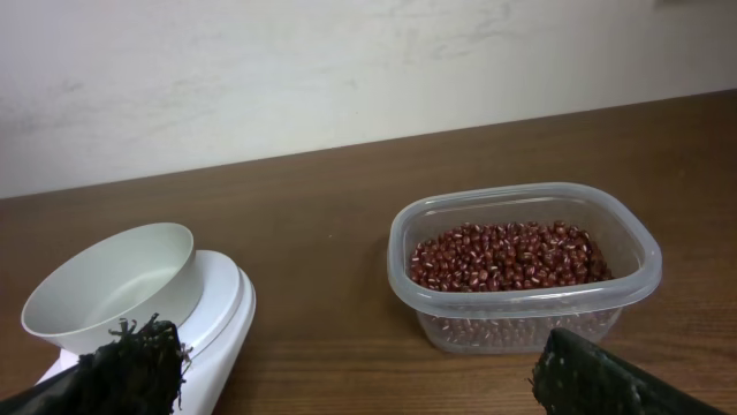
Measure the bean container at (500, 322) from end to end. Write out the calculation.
Real size ≈ 15.6 cm
Opposite edges: (390, 282), (660, 255)
Apparent size = √((660 - 390)² + (282 - 255)²) = 271 px
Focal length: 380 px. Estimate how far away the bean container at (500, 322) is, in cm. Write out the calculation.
Distance = focal length · real size / apparent size = 380 · 15.6 / 271 = 21.9 cm
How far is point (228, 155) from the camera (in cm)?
64.6
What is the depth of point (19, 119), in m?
0.635
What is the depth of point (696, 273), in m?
0.283
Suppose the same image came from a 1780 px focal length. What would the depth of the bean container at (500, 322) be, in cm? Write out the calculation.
Distance = focal length · real size / apparent size = 1780 · 15.6 / 271 = 102.5 cm
